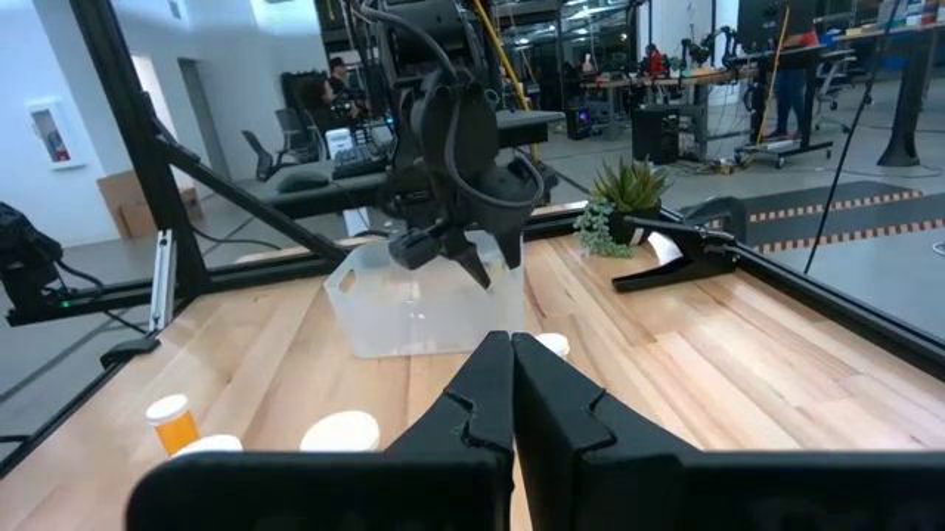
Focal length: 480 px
Only counting the approach direction, the white-capped orange bottle at (169,415) is forward of the fingertip plane by 176 millimetres.
Relative to the jaws, the side-to-side position of the white cap at (346,432) is 82 millimetres to the left.
Depth-wise, along the approach, the white cap at (346,432) lies in front of the fingers by 130 millimetres.
The horizontal and vertical correction to target the white-capped orange bottle at (169,415) is 220 millimetres to the left and 156 millimetres down.
To aim directly at the white cap at (346,432), the end effector must shift, in its own camera frame, down.
